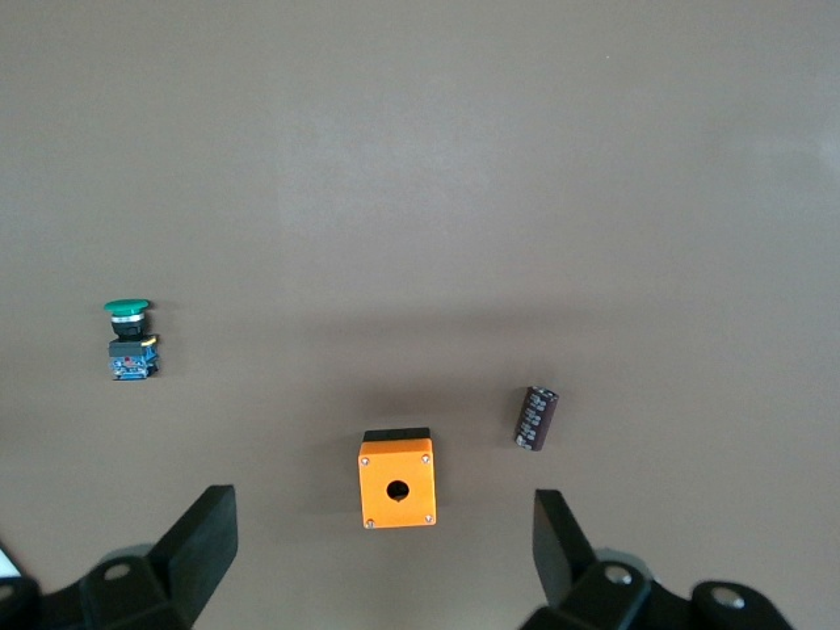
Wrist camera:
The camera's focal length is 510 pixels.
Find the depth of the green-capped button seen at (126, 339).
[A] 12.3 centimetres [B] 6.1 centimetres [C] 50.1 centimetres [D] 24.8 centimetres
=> [C] 50.1 centimetres
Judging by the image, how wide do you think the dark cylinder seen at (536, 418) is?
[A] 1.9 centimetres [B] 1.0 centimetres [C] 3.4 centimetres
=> [C] 3.4 centimetres
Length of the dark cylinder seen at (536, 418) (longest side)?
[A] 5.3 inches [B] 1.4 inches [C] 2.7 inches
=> [C] 2.7 inches
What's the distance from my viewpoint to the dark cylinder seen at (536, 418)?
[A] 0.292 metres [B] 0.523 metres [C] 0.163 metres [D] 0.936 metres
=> [B] 0.523 metres
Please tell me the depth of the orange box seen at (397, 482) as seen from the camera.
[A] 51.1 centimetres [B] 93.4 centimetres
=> [A] 51.1 centimetres
